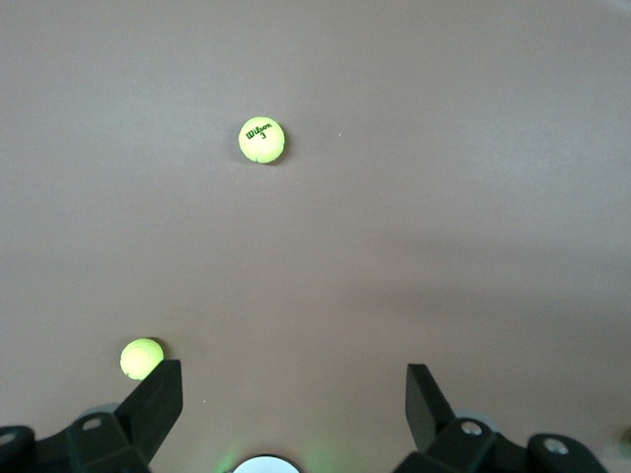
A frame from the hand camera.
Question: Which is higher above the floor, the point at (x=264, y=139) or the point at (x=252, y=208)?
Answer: point at (x=264, y=139)

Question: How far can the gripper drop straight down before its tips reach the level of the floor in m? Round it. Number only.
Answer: 0.49

